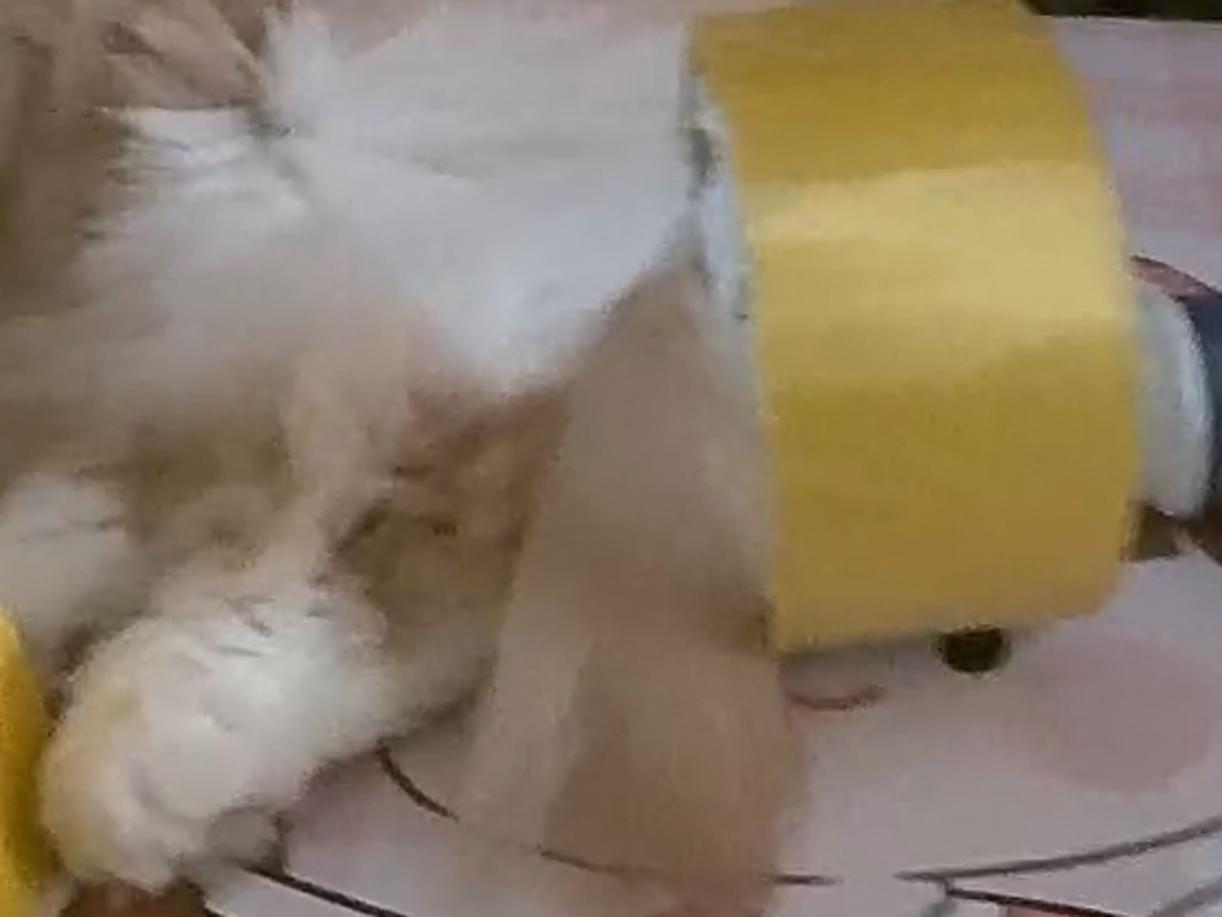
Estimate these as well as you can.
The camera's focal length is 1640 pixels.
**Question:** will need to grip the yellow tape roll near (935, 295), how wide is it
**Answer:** approx. 43 millimetres

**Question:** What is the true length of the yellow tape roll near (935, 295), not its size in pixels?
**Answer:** approx. 80 millimetres

